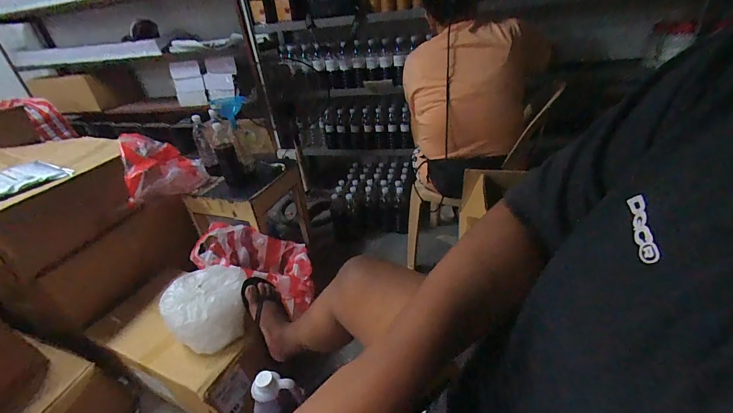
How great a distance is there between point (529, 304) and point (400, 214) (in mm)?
1290

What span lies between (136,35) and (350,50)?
4.445 feet

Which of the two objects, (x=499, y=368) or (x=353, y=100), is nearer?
(x=499, y=368)

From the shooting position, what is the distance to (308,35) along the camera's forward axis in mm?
1545

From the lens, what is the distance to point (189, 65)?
182.6cm

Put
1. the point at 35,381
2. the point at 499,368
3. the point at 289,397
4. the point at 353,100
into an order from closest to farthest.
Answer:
the point at 499,368 < the point at 289,397 < the point at 35,381 < the point at 353,100

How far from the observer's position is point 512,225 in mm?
354

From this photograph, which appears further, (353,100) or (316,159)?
(316,159)

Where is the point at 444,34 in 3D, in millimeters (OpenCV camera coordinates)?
(229, -506, 962)

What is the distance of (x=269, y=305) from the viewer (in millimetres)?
1000

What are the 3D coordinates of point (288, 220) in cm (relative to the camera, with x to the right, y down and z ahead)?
(-42.1, 7.5, 177.3)

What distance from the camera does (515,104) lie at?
1.136 meters

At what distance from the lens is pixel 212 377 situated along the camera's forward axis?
863mm

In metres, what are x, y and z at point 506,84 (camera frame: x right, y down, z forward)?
(0.440, -0.385, 1.025)

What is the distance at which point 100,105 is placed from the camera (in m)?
2.058

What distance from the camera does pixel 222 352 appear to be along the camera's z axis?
92.3 cm

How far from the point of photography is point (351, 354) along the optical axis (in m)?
1.046

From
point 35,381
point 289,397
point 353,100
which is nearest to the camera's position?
point 289,397

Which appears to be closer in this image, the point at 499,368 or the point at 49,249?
the point at 499,368

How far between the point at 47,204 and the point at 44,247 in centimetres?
13.2

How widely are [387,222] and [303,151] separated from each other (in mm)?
604

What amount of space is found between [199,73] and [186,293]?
4.721ft

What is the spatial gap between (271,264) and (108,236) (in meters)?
0.549
